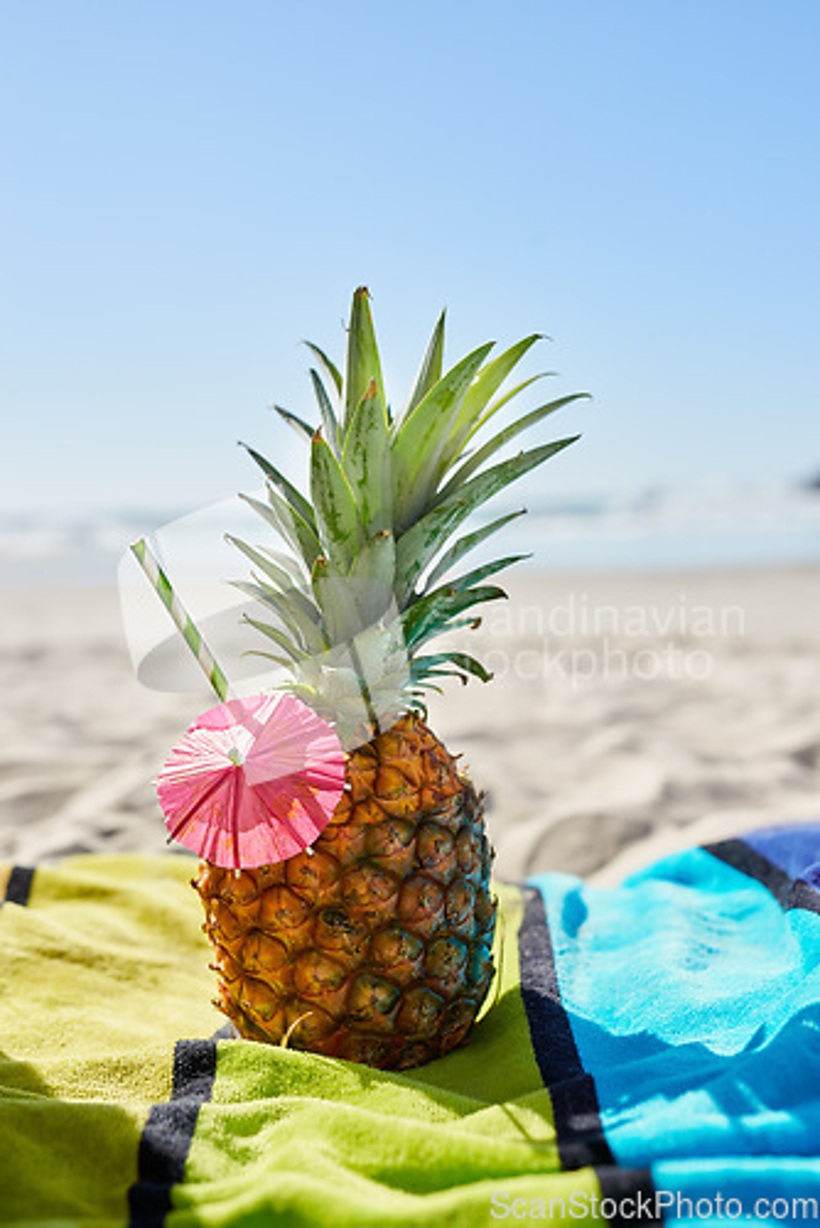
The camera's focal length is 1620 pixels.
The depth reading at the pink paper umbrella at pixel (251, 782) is 65.1 centimeters.
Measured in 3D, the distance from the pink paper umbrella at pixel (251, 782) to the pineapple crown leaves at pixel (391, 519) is 12.9 centimeters.
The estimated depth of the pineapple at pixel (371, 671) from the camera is 68.3 centimeters.
